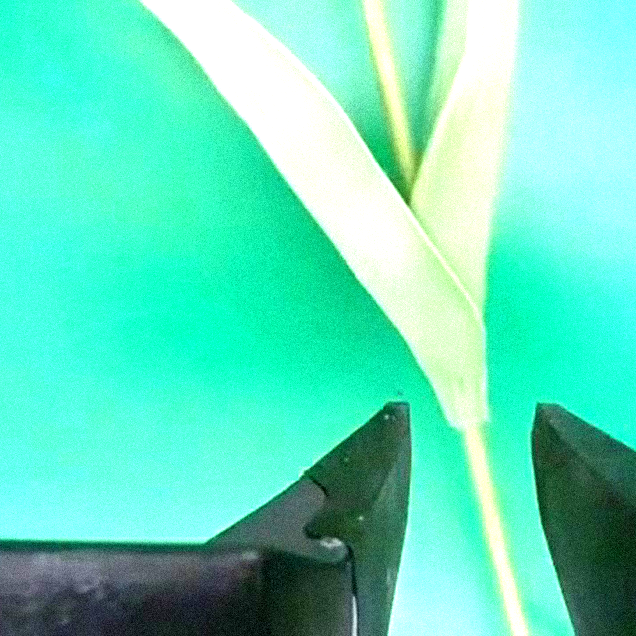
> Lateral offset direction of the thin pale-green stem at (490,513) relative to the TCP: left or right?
right
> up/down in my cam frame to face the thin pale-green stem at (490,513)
down
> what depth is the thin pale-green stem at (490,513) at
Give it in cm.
15.7
